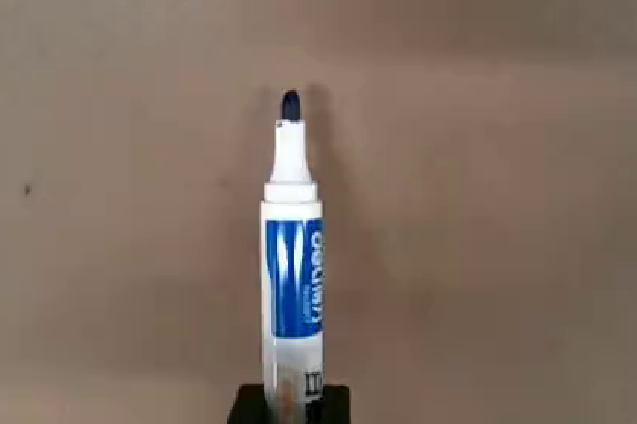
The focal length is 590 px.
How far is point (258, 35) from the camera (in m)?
0.150
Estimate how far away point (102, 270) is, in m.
0.182
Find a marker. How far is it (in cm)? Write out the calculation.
Location: (291, 240)
Edges: (262, 336), (322, 336)
Size in the image = 322 - 262 = 60 px
Actual size ≈ 1.4 cm
Depth = focal length × actual size / size in the image = 590 × 1.4 / 60 = 13.8 cm
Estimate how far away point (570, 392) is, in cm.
18.3
